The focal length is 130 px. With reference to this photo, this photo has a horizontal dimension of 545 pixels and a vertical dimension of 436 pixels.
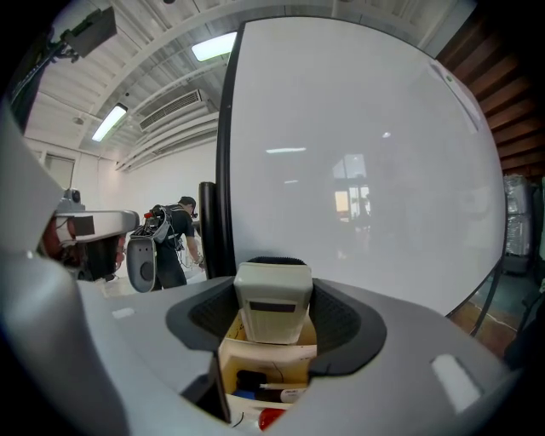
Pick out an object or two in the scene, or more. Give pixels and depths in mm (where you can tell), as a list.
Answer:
- whiteboard [366,171]: 133 mm
- open box [256,357]
- dark post [227,171]: 148 mm

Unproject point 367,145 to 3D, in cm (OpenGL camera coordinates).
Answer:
(11.8, 8.9, -13.1)

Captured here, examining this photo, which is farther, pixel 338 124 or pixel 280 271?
pixel 338 124

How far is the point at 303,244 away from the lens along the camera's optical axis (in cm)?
14.3

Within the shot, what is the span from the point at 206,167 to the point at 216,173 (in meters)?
2.313

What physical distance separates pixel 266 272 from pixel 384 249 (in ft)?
0.511

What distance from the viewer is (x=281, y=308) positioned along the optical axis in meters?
0.090

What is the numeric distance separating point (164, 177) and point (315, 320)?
319.9 cm

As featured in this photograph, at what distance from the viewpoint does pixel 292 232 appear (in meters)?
0.143

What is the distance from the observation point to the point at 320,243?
5.59 inches

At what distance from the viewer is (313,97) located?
0.135m

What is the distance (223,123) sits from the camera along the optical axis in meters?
0.148

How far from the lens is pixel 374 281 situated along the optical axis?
0.466 ft

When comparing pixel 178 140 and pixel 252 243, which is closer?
pixel 252 243

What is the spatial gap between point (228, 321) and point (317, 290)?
0.245 ft

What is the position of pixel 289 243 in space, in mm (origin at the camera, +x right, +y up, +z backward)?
(16, -33, -144)

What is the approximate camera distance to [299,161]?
0.140m

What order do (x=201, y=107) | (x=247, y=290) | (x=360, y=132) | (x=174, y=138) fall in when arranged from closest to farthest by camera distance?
(x=247, y=290), (x=360, y=132), (x=201, y=107), (x=174, y=138)
